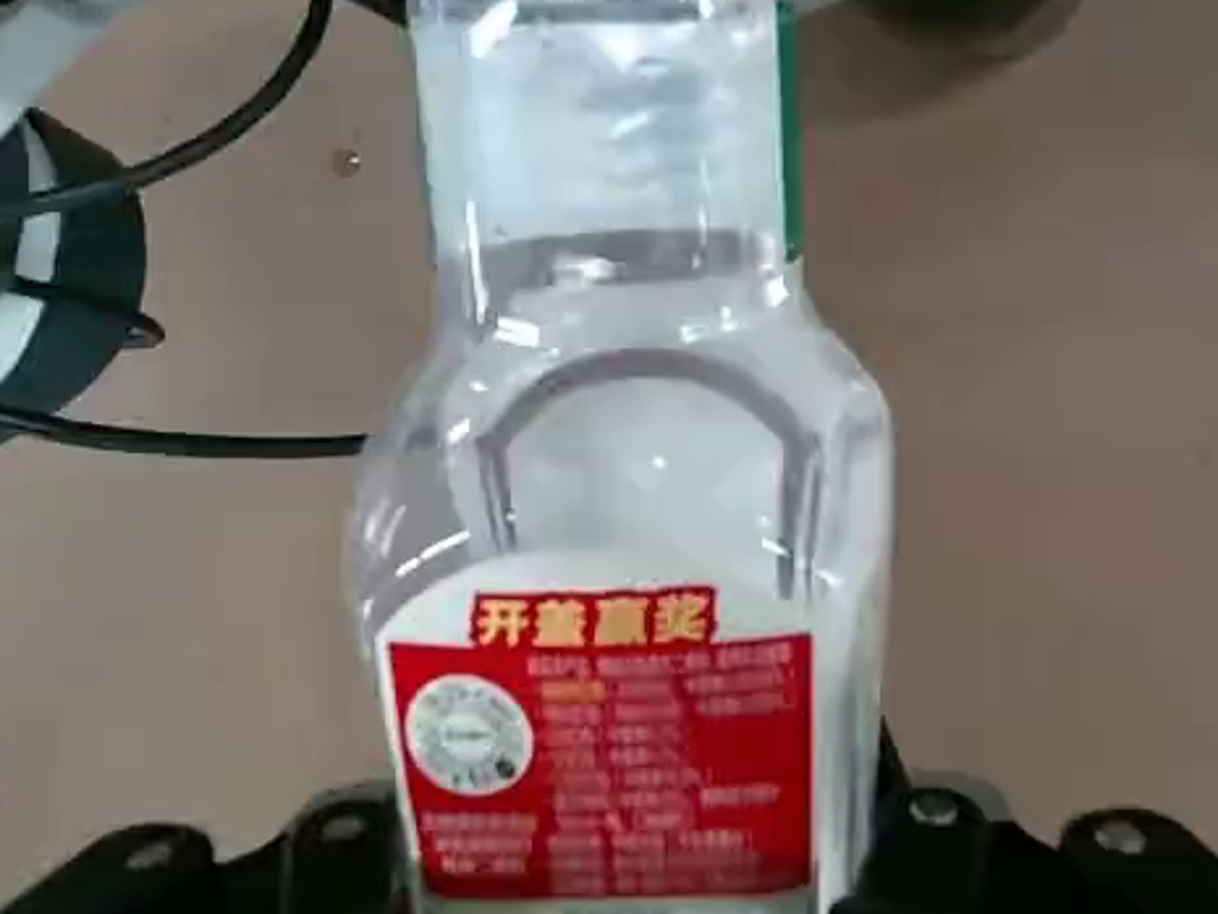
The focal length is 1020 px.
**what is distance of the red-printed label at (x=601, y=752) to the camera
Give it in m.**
0.096 m

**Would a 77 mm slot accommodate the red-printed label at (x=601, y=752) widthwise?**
yes

